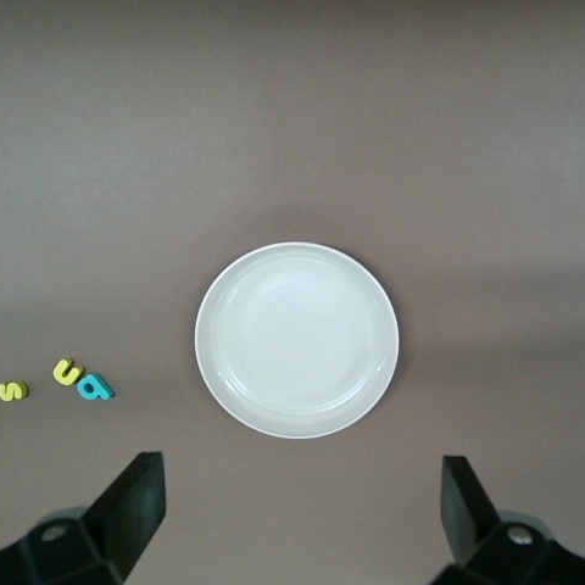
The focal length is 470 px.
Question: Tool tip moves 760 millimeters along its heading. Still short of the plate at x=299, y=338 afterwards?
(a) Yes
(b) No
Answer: b

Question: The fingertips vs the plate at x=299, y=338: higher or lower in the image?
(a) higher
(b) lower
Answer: b

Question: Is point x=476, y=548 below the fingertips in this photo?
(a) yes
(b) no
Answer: a

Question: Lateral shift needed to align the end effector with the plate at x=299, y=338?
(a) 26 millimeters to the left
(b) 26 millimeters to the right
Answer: a

